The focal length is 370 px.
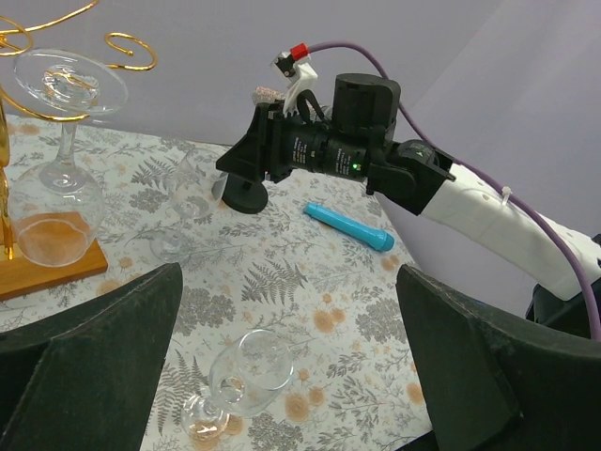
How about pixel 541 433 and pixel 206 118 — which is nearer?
pixel 541 433

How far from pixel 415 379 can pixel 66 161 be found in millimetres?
686

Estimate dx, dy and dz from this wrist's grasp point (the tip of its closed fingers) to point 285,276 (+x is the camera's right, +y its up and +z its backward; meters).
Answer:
(-0.014, -0.074, -0.566)

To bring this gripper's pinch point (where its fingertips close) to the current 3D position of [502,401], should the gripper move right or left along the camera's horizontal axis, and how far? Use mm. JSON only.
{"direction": "right", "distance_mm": 45}

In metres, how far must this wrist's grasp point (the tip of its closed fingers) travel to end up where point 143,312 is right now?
0.058

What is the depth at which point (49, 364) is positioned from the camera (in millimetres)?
70

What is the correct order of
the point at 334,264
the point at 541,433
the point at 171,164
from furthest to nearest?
the point at 334,264 > the point at 171,164 > the point at 541,433

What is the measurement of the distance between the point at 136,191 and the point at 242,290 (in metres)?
0.267

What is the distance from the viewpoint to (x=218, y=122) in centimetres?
85.0

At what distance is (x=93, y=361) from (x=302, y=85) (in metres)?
0.405

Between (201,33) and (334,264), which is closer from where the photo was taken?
(201,33)

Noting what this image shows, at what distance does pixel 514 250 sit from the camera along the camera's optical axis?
394 millimetres

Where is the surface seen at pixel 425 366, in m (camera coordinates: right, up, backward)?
(0.043, -0.045, -0.118)

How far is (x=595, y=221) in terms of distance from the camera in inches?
26.69

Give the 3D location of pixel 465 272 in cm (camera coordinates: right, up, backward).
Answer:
(42.4, -10.8, -90.2)

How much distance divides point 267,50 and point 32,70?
1.916ft

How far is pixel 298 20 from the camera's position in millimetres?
725

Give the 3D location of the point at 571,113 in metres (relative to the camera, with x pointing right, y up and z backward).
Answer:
(0.547, 0.227, -0.715)

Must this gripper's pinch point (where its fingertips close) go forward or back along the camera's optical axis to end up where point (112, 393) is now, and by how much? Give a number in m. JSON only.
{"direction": "back", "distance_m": 0.056}

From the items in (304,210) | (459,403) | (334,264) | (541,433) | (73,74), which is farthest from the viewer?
(304,210)

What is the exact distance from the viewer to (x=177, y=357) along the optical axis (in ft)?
1.713

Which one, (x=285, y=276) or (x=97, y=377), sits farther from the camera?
(x=285, y=276)

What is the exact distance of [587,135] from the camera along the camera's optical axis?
693 mm

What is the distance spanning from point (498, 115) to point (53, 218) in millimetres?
895

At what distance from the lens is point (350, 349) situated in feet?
2.236

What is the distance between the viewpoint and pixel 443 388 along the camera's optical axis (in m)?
0.105

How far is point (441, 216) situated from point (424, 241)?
24.30 inches
